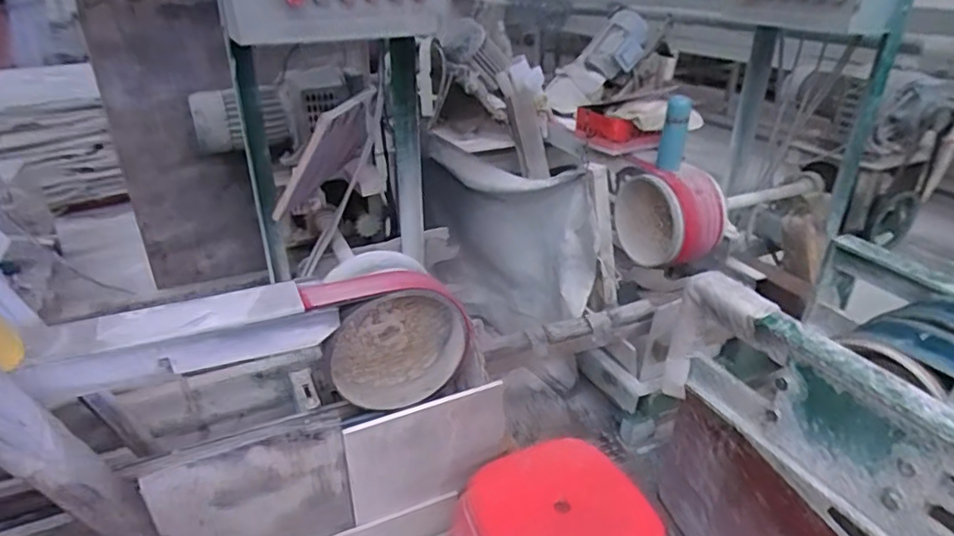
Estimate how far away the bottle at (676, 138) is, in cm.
165.4
